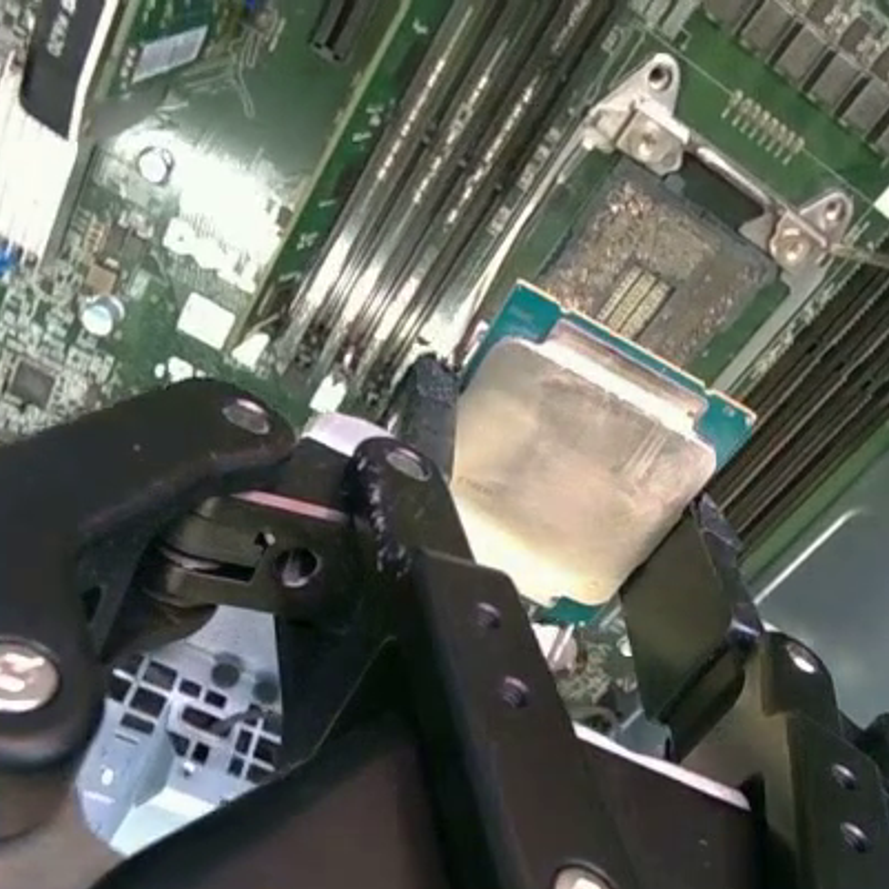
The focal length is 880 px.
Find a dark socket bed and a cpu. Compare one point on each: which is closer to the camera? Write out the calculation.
Dark socket bed: pixel (659, 247), depth ≈ 22.1 cm
Cpu: pixel (581, 471), depth ≈ 14.2 cm
Depths: 14.2 < 22.1
Closer: cpu
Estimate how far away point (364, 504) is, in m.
0.104
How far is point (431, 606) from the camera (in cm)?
8.4
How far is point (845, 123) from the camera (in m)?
0.207
